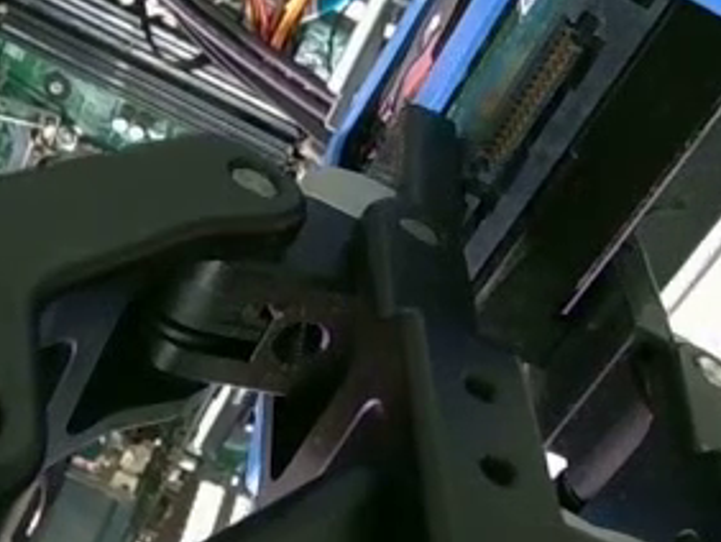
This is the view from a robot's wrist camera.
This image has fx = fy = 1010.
The real-world distance between pixel (627, 123) and pixel (640, 279) is approximately 0.9 inches.
The distance from pixel (167, 149) to pixel (635, 31) is 2.3 inches.
Pixel (635, 31) appears at a camera distance of 4.8 inches.
The camera sees pixel (19, 418) at a depth of 2.8 inches.
Looking at pixel (640, 279) and pixel (333, 361), the camera sits closer to pixel (333, 361).
Along the camera's viewing axis, pixel (167, 149) is 4.3 inches out.
Pixel (627, 123) is at a depth of 5.0 inches.
Pixel (182, 394) appears at a camera distance of 4.3 inches.
